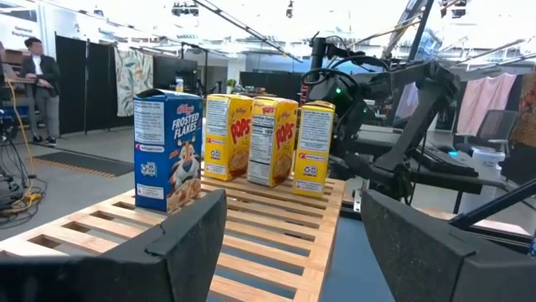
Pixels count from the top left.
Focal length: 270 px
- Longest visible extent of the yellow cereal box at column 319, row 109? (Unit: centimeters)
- About 12.5 centimeters.
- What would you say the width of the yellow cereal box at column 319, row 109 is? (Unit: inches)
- About 1.6 inches.
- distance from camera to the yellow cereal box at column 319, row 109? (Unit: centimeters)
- About 33.9 centimeters.
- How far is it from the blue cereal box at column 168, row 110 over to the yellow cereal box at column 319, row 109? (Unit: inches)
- About 7.0 inches.
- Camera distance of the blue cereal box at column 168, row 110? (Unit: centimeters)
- About 26.4 centimeters.
